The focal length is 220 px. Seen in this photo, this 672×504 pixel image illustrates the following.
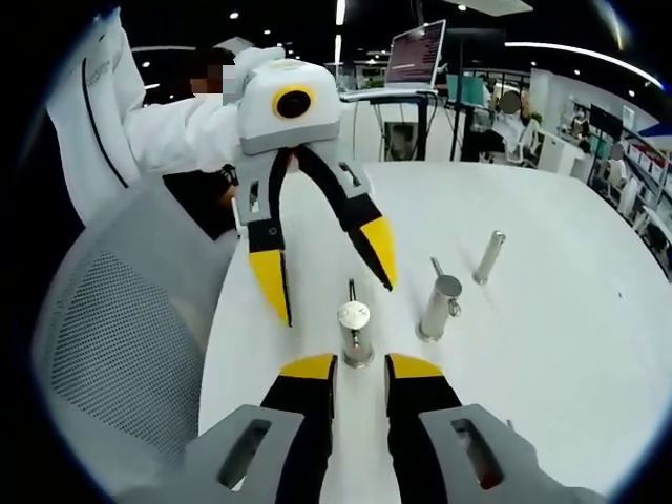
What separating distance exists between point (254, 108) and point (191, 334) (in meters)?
0.223

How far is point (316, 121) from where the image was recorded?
0.135 m

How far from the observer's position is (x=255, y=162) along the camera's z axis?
145 millimetres

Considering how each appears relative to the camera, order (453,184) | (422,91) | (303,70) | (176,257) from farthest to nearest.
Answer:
(422,91)
(453,184)
(176,257)
(303,70)

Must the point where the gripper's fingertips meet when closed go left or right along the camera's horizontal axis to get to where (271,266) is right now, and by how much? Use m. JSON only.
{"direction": "left", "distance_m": 0.051}

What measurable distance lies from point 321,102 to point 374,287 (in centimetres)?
17.4

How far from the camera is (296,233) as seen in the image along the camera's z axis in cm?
30.3

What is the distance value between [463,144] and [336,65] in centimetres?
356.5

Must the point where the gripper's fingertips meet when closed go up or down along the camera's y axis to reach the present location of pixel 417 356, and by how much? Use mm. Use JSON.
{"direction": "down", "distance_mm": 20}

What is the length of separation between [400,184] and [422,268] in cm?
21.7

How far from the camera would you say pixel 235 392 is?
0.483ft

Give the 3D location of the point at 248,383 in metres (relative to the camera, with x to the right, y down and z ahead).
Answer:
(-0.086, 0.107, 0.154)

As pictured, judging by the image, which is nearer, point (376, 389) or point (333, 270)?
point (376, 389)

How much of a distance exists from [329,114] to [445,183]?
33.8 centimetres

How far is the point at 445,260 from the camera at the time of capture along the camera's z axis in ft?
0.803

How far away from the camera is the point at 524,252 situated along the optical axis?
9.61 inches

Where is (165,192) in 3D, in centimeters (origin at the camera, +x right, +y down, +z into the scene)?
(-22.3, -7.9, 19.4)

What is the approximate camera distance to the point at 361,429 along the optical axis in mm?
126

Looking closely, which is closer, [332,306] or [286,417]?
[286,417]

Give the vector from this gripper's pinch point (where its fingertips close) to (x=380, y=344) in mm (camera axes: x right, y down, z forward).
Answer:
(22, 12, 53)

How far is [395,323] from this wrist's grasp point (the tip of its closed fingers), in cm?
7.6

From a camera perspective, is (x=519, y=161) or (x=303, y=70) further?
(x=519, y=161)

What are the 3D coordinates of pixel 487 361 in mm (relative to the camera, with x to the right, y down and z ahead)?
(119, 90, 152)

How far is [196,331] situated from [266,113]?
0.733 feet

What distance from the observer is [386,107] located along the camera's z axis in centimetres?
154.9

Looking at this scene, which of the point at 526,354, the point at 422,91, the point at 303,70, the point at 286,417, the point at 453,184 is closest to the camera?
the point at 286,417

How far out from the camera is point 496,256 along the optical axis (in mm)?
188
